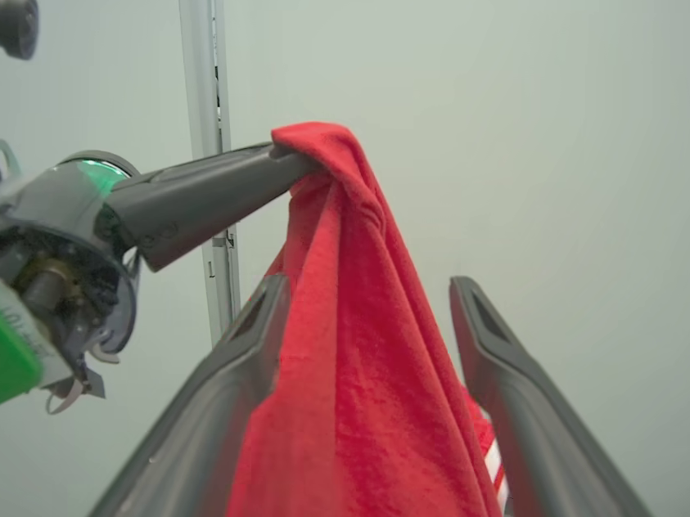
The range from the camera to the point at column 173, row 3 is 0.678 m.
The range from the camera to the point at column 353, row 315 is 0.158 m.
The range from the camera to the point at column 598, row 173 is 0.573 m.
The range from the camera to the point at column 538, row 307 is 0.648 m.
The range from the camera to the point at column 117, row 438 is 0.703 m.
